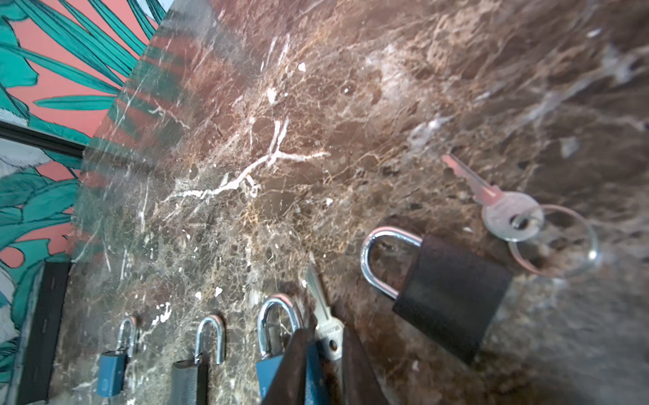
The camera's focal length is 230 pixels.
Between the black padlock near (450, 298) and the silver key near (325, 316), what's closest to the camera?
the black padlock
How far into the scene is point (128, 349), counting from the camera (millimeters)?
around 243mm
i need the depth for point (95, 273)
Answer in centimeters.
around 36.8cm
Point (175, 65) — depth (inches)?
around 12.3in
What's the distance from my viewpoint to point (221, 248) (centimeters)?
around 17.7cm
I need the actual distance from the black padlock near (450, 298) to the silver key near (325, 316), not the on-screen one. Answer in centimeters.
around 6.1cm
